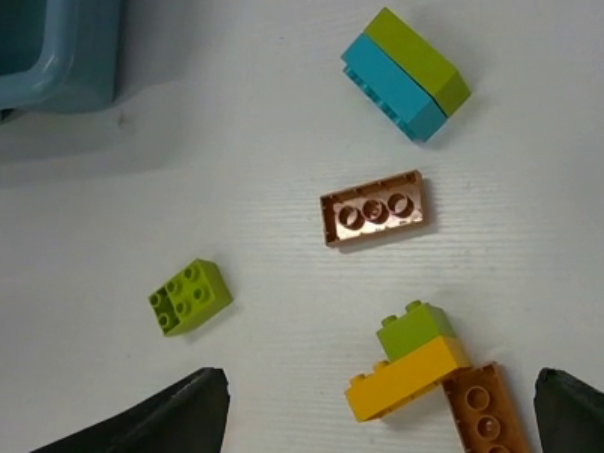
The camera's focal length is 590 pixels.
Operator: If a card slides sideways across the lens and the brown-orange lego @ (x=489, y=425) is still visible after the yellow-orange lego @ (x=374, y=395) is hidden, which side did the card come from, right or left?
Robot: left
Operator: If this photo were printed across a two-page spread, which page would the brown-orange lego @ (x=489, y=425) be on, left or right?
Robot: right
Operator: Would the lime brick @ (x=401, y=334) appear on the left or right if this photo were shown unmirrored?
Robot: right
